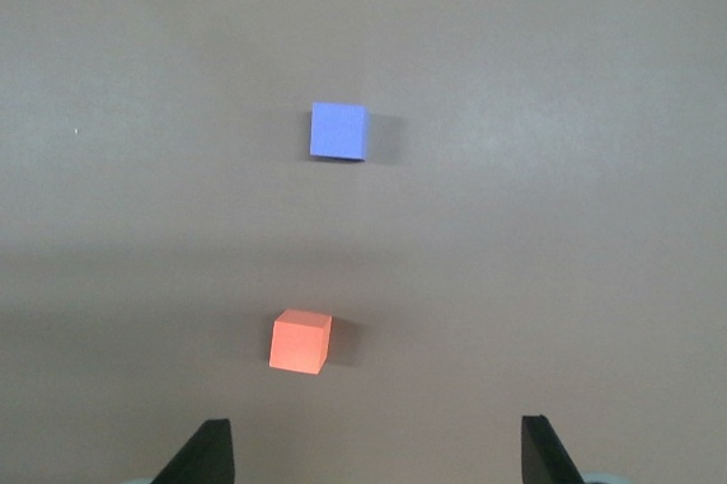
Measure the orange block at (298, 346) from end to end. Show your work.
Physical span ≈ 7.4 cm
Opposite edges: (295, 369), (305, 312)
Apparent span = √((305 - 295)² + (369 - 312)²) = 58 px
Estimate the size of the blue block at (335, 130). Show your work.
Physical span ≈ 6.4 cm
Opposite edges: (312, 129), (366, 133)
Apparent span = √((366 - 312)² + (133 - 129)²) = 54 px
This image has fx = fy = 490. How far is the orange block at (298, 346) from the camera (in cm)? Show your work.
Distance = focal length · physical span / apparent span = 490 · 7.4 / 58 = 62.5 cm
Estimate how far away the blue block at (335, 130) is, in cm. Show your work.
Distance = focal length · physical span / apparent span = 490 · 6.4 / 54 = 58.1 cm
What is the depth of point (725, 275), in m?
0.644
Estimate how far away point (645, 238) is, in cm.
64.0
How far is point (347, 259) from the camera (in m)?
0.654
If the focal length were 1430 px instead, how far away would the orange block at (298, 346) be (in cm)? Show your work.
Distance = focal length · physical span / apparent span = 1430 · 7.4 / 58 = 182.4 cm
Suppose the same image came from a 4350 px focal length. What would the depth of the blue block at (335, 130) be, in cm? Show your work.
Distance = focal length · physical span / apparent span = 4350 · 6.4 / 54 = 515.6 cm
